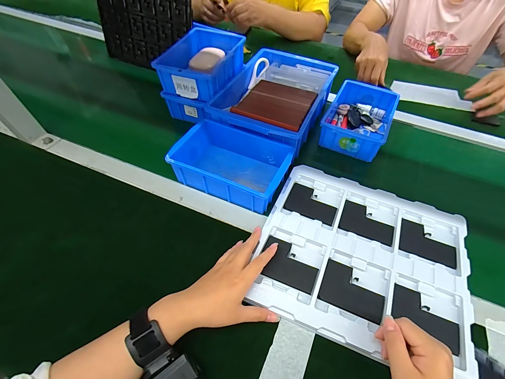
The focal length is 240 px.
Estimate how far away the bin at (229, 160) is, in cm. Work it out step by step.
Endpoints: (173, 144), (279, 184)
Real size ≈ 21.6 cm
Size in pixels = √((279 - 173)² + (184 - 144)²) = 113 px
Depth = focal length × real size / size in pixels = 240 × 21.6 / 113 = 45.9 cm
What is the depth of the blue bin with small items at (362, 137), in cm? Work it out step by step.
Endpoints: (369, 84), (345, 155)
Real size ≈ 17.3 cm
Size in pixels = √((369 - 345)² + (155 - 84)²) = 75 px
Depth = focal length × real size / size in pixels = 240 × 17.3 / 75 = 55.4 cm
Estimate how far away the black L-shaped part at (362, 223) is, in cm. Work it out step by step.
Endpoints: (341, 213), (393, 232)
Real size ≈ 9.6 cm
Size in pixels = √((393 - 341)² + (232 - 213)²) = 55 px
Depth = focal length × real size / size in pixels = 240 × 9.6 / 55 = 41.9 cm
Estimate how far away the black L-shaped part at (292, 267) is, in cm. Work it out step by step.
Endpoints: (261, 250), (317, 274)
Real size ≈ 9.4 cm
Size in pixels = √((317 - 261)² + (274 - 250)²) = 61 px
Depth = focal length × real size / size in pixels = 240 × 9.4 / 61 = 37.0 cm
